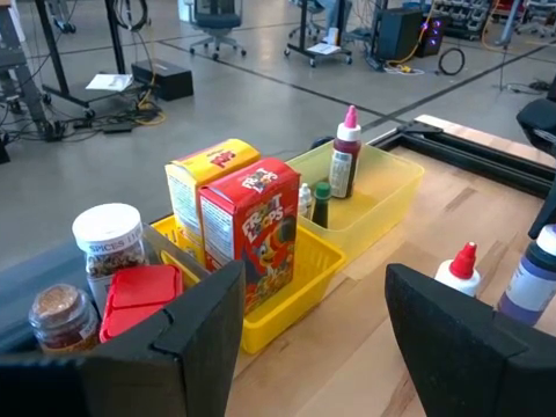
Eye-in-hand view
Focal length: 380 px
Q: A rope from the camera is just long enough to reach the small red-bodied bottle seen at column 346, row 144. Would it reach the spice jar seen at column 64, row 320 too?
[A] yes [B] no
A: [A] yes
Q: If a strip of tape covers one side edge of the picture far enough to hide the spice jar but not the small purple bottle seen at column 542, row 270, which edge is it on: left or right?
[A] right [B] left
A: [B] left
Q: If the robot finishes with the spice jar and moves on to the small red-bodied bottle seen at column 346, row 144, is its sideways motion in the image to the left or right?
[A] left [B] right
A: [B] right
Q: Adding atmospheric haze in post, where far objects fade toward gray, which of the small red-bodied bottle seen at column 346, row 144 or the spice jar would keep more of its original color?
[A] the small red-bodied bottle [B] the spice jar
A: [B] the spice jar
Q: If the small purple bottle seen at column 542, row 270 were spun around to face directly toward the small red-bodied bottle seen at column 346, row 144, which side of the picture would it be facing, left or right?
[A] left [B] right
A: [A] left
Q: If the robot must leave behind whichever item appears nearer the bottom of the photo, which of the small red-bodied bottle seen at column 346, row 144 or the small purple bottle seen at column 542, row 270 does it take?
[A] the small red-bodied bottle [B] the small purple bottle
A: [A] the small red-bodied bottle
